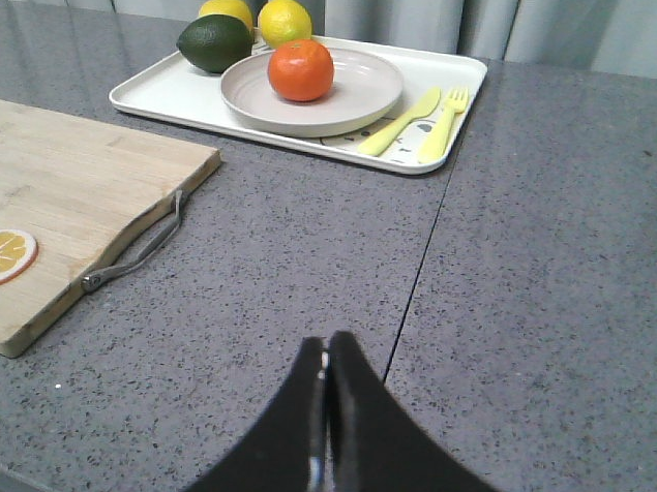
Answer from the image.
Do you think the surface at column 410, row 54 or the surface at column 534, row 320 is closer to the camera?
The surface at column 534, row 320
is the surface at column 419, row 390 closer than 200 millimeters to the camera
No
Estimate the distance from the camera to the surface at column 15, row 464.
267 millimeters
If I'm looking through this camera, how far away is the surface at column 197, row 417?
285 millimeters
